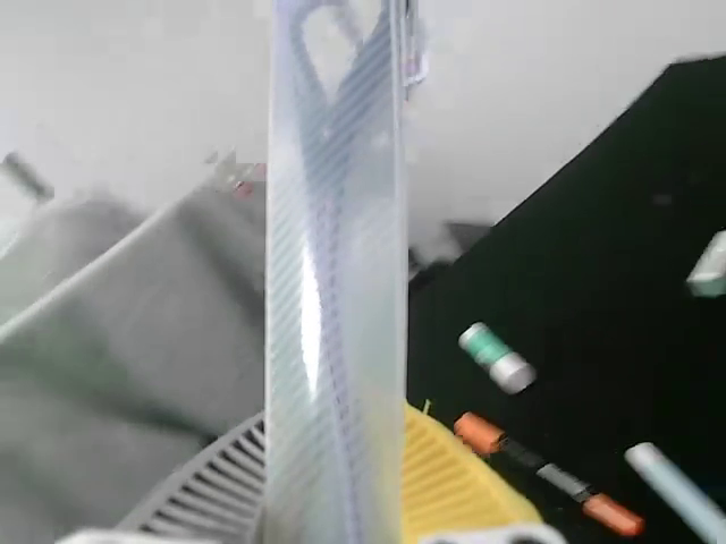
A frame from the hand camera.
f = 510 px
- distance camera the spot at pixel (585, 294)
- around 17.8 inches
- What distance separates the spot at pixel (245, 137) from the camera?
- around 70.4 inches
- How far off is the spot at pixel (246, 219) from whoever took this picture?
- around 28.5 inches
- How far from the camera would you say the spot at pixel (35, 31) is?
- around 59.4 inches
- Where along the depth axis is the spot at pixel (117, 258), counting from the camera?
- around 24.8 inches
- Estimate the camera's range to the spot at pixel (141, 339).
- around 25.7 inches
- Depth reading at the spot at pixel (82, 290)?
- around 23.9 inches
